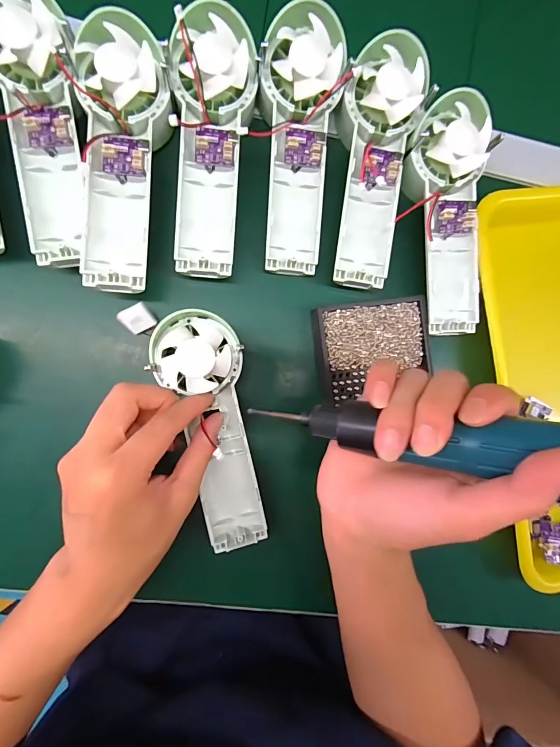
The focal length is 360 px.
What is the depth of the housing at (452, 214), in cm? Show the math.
Edges: (463, 86), (431, 335)
Physical size ≈ 19.3 cm
Size in pixels = √((463 - 431)² + (335 - 86)²) = 251 px
Depth = focal length · physical size / size in pixels = 360 · 19.3 / 251 = 27.7 cm
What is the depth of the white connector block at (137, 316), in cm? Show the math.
Edges: (126, 308), (147, 332)
Physical size ≈ 2.4 cm
Size in pixels = √((147 - 126)² + (332 - 308)²) = 32 px
Depth = focal length · physical size / size in pixels = 360 · 2.4 / 32 = 27.0 cm
